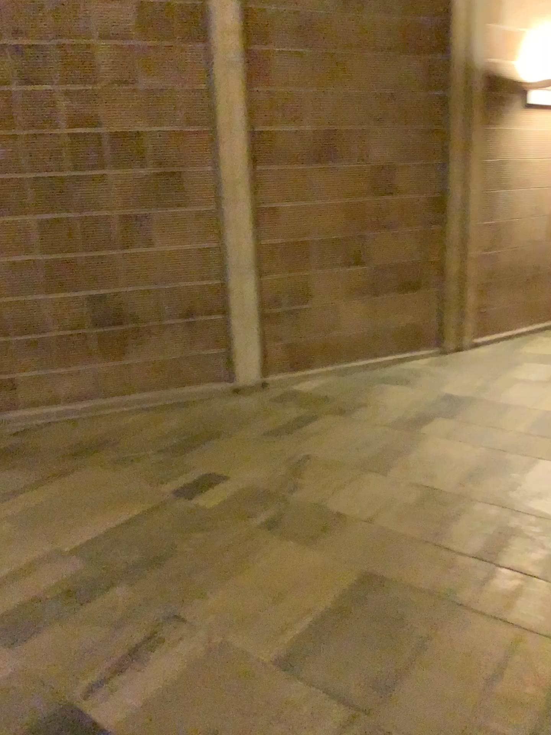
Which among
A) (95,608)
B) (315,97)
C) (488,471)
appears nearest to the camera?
(95,608)

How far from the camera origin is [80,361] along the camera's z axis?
4.21 metres

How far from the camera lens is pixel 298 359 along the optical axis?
486 cm

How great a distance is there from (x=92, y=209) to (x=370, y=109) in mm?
2224

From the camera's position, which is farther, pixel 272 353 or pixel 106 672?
pixel 272 353

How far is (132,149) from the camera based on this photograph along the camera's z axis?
401cm

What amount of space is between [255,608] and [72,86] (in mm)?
3291

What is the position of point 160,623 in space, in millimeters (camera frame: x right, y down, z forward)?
(-385, 894, 2076)

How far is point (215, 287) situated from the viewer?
4.40 metres

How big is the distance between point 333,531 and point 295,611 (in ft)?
1.80

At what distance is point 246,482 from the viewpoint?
3100 mm

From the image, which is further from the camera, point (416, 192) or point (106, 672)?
point (416, 192)

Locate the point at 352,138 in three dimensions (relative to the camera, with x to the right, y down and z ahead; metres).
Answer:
(0.60, -1.68, 4.64)

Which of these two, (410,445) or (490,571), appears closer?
(490,571)

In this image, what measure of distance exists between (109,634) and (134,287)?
2.64 meters

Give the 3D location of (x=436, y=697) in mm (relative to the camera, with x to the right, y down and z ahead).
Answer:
(455, 950, 1720)

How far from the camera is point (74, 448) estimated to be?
12.0ft

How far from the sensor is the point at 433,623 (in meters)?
2.01

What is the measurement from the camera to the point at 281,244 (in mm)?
4566

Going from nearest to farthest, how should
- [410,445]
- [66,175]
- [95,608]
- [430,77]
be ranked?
[95,608], [410,445], [66,175], [430,77]

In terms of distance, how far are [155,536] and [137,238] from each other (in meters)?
2.24

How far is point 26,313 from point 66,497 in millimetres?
1521

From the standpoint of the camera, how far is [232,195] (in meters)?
4.30
